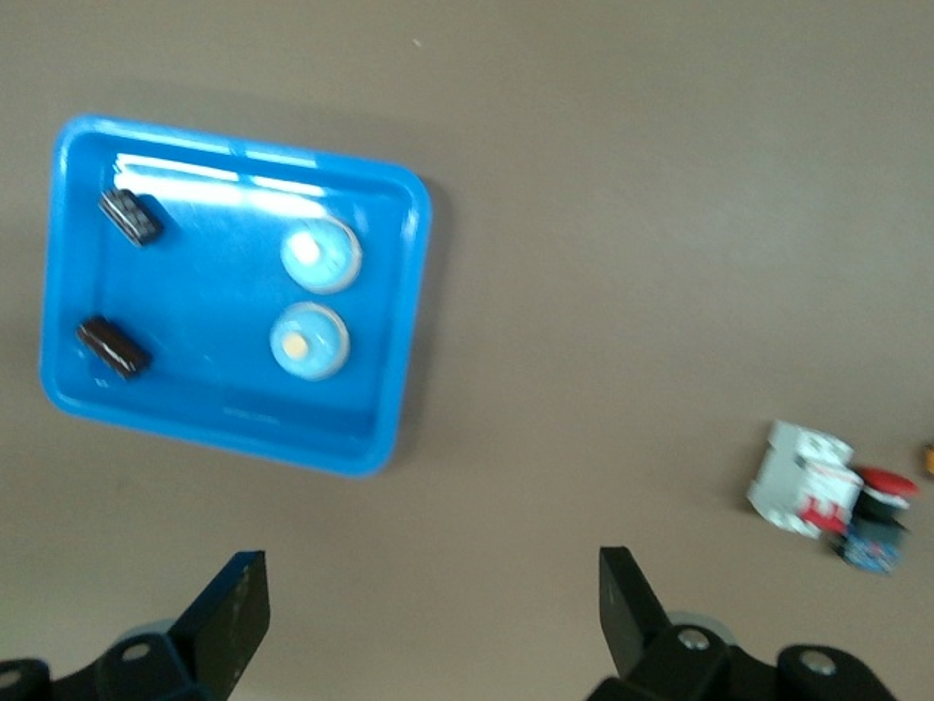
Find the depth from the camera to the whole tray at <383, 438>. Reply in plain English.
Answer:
Maybe 0.474m.
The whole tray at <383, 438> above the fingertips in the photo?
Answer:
Yes.
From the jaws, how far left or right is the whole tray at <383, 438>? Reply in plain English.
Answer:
Just about 0.060m to the left.
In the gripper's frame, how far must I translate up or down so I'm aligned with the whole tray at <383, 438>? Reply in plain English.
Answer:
You'd move 0.048m down.
